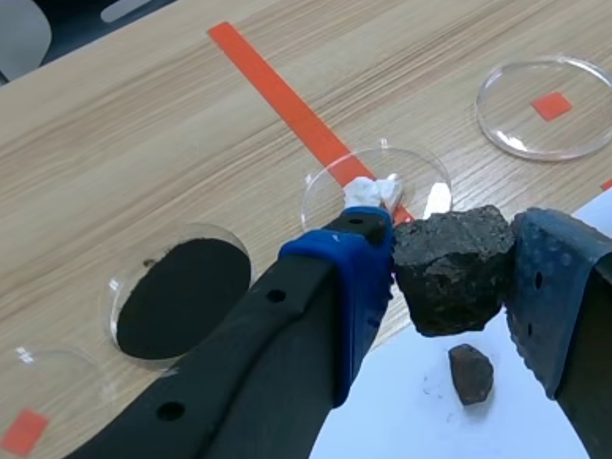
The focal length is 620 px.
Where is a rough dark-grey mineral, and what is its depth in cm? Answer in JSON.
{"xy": [455, 259], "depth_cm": 12.8}
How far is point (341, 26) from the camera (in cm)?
48.7
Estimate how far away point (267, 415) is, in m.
0.091
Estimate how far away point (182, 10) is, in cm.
53.3
